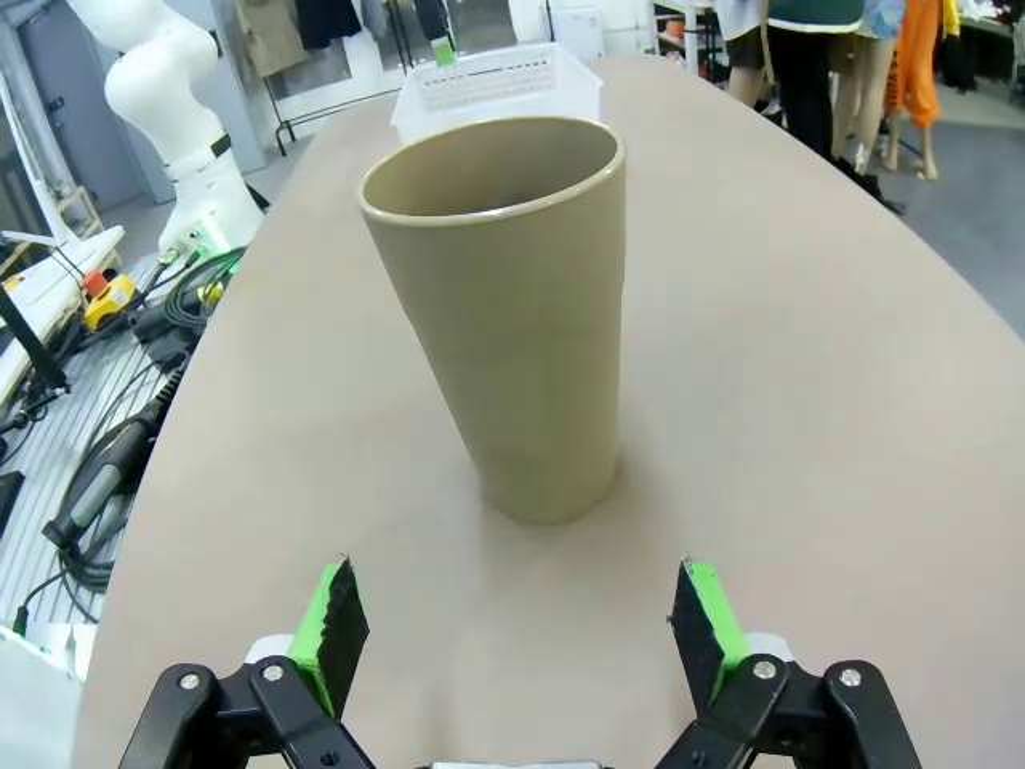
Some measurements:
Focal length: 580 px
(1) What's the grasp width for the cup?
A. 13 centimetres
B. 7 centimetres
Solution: B
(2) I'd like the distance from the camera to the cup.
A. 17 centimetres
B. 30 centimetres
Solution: A
